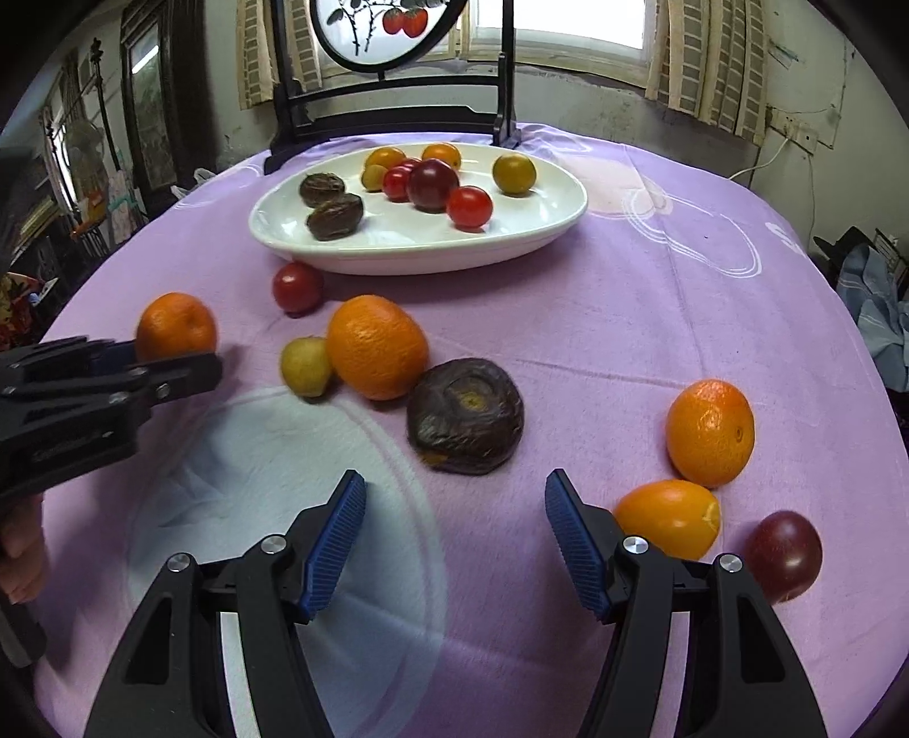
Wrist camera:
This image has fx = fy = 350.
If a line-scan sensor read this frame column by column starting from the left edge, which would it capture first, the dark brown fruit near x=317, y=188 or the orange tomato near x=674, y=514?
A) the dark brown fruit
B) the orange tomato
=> A)
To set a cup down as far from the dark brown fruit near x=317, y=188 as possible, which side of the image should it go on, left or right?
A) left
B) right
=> B)
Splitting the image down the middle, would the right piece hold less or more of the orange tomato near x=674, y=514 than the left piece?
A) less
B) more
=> B)
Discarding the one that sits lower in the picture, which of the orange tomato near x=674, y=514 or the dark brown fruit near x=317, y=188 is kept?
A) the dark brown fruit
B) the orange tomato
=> A)
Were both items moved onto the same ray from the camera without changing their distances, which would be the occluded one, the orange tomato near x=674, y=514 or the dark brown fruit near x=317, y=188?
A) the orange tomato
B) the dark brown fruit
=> B)
